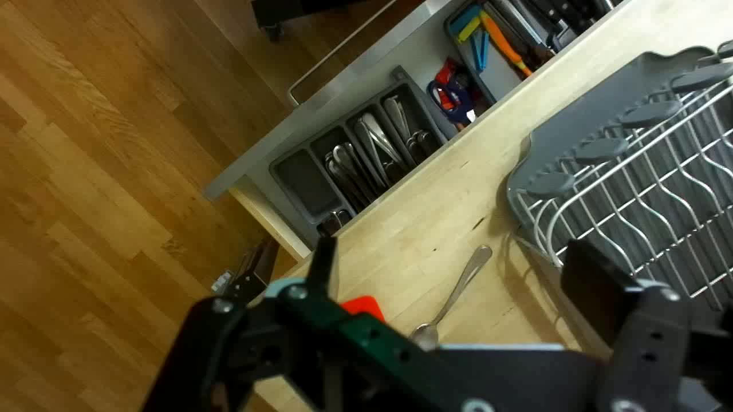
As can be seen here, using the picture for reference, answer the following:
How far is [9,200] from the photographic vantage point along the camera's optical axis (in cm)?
133.5

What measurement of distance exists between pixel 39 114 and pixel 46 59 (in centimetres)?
16.5

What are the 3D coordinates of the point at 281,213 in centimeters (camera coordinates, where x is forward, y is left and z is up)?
(68.7, 14.4, -0.9)

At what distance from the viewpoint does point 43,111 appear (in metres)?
1.28

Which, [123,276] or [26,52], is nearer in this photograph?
[26,52]

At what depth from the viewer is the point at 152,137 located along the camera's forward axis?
4.355 feet

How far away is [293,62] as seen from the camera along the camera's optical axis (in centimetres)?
131.6

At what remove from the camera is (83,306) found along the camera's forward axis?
4.754 ft

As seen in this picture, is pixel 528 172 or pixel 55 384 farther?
pixel 55 384

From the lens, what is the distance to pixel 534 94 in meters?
0.51

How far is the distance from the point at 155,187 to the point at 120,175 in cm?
11.0

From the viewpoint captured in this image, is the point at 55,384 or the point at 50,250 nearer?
the point at 50,250

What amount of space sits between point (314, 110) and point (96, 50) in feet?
3.59

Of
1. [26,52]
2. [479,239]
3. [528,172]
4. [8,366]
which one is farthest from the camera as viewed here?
[8,366]

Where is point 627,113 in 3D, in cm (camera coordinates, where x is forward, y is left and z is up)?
(45.0, -27.6, 10.1)

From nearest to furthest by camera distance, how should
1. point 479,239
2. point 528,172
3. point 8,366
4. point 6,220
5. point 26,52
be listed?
point 528,172, point 479,239, point 26,52, point 6,220, point 8,366

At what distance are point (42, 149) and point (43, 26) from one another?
36.4 cm

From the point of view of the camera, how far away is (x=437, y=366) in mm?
78

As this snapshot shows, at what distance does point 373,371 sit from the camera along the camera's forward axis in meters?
0.08

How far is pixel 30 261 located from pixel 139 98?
66.5 centimetres

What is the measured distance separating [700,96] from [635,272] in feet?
0.73

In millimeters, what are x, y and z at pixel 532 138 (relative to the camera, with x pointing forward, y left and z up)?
(506, -196, 84)

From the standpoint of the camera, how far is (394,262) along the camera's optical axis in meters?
0.55
